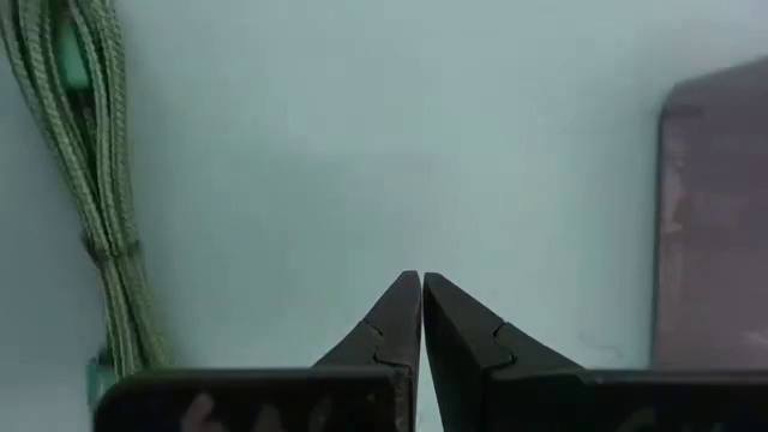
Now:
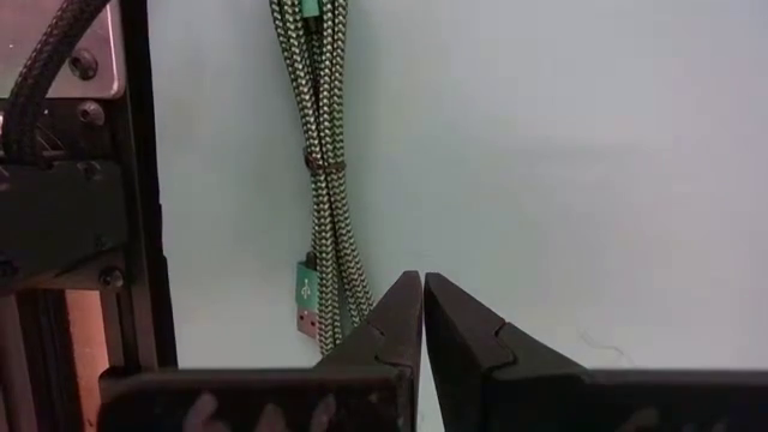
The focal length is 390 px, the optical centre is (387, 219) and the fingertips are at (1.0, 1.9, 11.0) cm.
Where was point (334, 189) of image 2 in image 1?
[131, 271]
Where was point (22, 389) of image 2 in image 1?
out of view
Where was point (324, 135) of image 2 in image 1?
[107, 214]
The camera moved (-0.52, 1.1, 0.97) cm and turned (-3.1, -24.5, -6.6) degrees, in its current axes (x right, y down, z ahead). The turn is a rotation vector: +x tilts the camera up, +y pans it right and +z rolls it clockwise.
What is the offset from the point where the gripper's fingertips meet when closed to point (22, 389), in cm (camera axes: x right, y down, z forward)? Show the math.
Match in image 1: out of view, so can't triangulate
Estimated depth ≈ 16.4 cm
Right of the camera ≈ -15.5 cm
Down from the camera ≈ 7.2 cm
From the fingertips = (right, down, depth) - fingertips = (-15.5, 7.2, 16.4) - (1.0, 1.9, 11.0) = (-16.5, 5.3, 5.4) cm
Between the fingers? no
